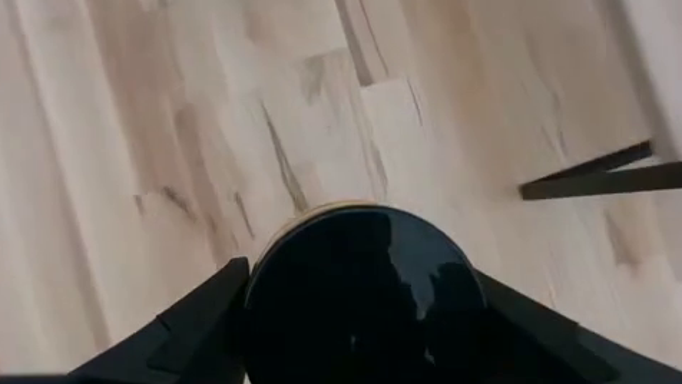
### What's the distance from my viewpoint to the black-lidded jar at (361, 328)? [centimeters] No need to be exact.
8

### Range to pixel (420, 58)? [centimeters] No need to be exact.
34

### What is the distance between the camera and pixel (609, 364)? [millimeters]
64

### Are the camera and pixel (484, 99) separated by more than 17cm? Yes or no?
Yes

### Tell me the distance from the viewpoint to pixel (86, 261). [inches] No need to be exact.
13

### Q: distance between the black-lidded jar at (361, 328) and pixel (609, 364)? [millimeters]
37

